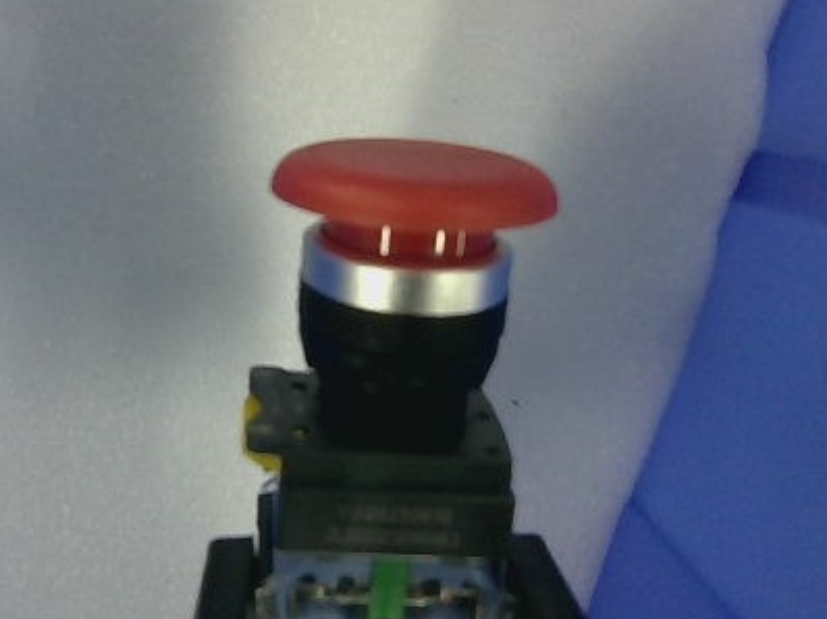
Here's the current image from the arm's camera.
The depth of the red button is 5.1 in.
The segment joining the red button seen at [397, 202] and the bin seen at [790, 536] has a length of 4.1 in.
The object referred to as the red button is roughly 1.6 in long.
